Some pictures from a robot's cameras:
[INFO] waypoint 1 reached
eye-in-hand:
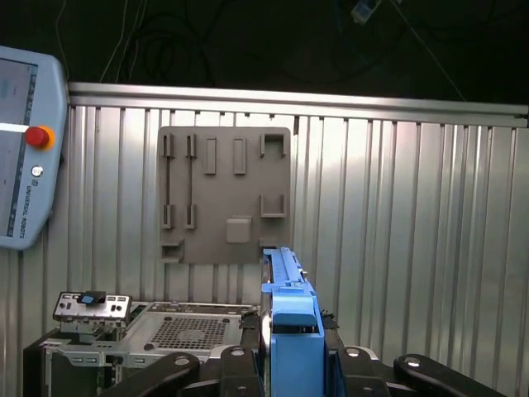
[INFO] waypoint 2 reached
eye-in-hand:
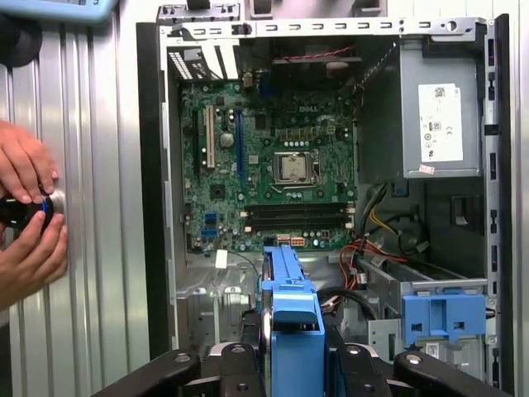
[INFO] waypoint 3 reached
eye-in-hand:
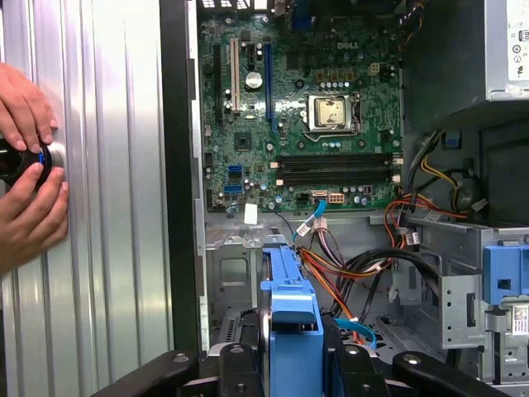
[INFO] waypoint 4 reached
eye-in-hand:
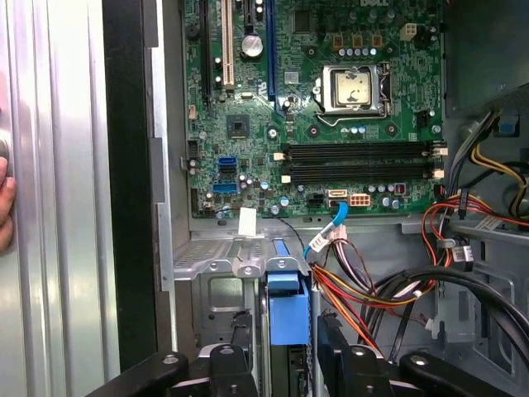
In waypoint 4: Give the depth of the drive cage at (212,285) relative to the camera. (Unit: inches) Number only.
13.2
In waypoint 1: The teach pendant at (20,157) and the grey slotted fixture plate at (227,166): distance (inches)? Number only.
12.2
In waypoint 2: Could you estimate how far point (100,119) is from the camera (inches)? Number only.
18.8
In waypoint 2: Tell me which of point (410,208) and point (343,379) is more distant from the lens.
point (410,208)
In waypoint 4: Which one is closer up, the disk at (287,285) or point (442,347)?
disk at (287,285)
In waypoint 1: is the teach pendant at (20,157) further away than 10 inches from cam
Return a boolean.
True
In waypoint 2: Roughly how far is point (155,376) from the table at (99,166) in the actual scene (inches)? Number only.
17.6
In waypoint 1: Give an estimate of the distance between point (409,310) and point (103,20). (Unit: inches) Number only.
60.1
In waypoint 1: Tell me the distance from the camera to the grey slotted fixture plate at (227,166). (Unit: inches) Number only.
20.3
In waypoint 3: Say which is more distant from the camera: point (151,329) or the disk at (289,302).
point (151,329)
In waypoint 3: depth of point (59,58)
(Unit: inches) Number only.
16.1
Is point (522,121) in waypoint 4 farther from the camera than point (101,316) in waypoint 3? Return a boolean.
False
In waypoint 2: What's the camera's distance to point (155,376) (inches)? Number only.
3.8
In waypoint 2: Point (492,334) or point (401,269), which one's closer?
point (492,334)
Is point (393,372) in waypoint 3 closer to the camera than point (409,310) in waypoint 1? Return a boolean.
True
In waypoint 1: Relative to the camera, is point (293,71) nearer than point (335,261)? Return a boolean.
False
